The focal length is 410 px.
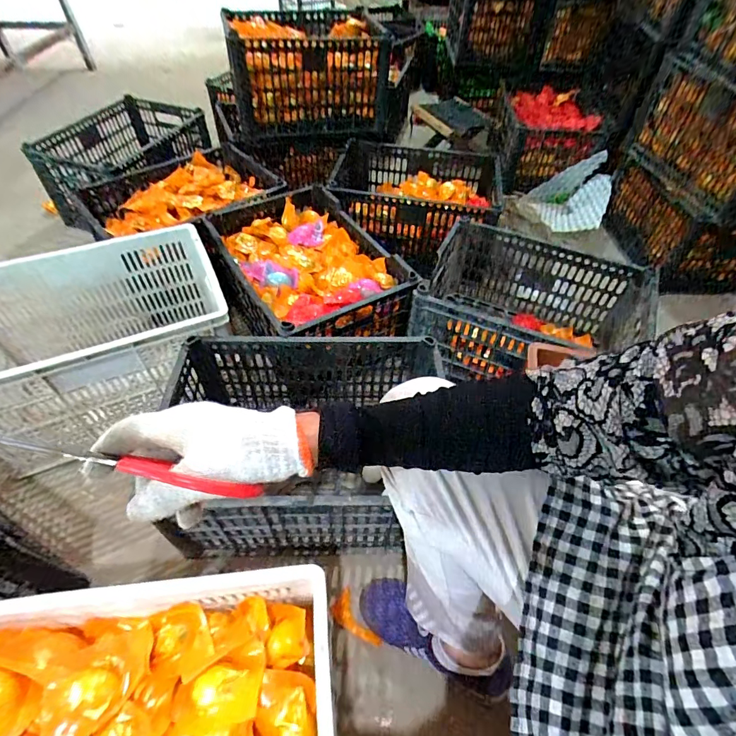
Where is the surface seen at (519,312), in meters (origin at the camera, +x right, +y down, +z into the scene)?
(0.387, -0.143, 1.060)

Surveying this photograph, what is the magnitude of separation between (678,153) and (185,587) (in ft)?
4.699

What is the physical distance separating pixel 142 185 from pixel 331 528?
41.09 inches

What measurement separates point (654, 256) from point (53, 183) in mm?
1697

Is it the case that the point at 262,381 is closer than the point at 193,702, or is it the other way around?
the point at 193,702

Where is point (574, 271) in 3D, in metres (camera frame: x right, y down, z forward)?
(0.464, -0.218, 0.931)

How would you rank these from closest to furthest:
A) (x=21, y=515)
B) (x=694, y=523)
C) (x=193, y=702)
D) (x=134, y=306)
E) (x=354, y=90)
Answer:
(x=694, y=523) → (x=193, y=702) → (x=21, y=515) → (x=134, y=306) → (x=354, y=90)

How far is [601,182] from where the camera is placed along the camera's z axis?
1322 mm

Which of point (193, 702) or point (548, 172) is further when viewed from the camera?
point (548, 172)

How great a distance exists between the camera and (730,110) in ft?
2.997

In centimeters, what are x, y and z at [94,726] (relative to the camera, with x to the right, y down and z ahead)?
(-27.8, 36.4, 42.1)

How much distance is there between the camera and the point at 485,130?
5.114ft

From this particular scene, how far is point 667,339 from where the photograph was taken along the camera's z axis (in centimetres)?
26.3

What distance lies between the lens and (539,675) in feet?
1.106

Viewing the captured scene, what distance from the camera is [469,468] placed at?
1.134ft

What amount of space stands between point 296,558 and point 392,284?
0.560 metres

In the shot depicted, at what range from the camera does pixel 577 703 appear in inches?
13.10

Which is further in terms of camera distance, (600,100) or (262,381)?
(600,100)

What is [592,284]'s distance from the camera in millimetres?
935

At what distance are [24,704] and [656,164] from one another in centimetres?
162.3

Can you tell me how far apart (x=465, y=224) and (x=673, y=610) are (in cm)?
87.3

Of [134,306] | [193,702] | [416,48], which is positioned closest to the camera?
[193,702]

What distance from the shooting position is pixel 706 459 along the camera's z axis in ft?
0.795
